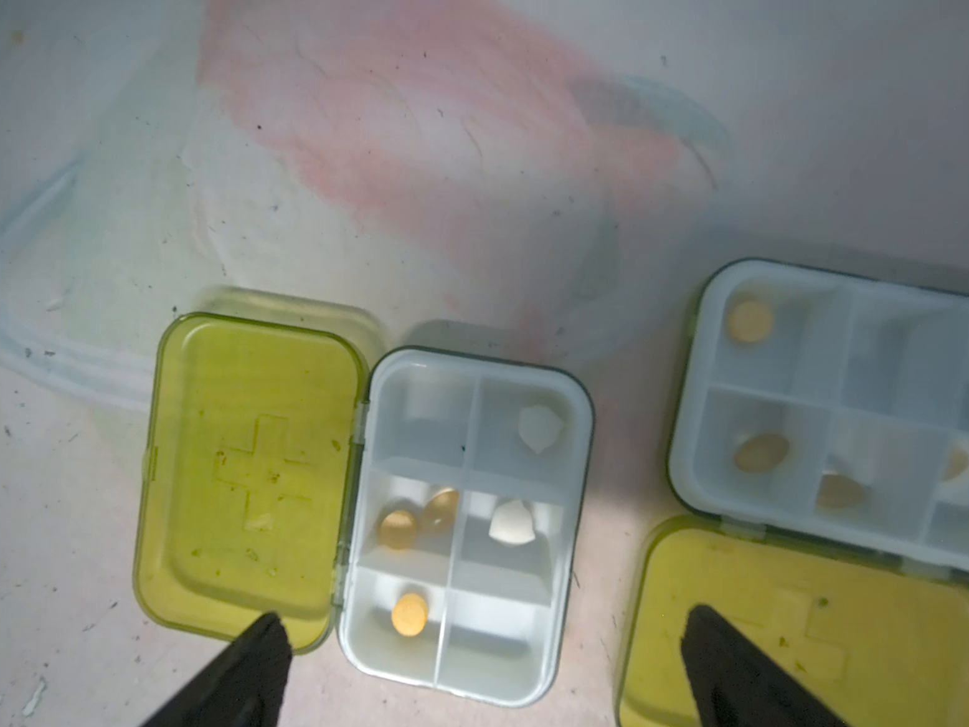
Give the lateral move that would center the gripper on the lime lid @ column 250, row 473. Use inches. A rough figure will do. left by 3
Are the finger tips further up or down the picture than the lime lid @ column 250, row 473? down
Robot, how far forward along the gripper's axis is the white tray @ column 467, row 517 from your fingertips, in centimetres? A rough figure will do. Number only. 4
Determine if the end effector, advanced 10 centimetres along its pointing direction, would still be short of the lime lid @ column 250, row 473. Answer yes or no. no
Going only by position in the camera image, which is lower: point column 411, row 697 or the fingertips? point column 411, row 697
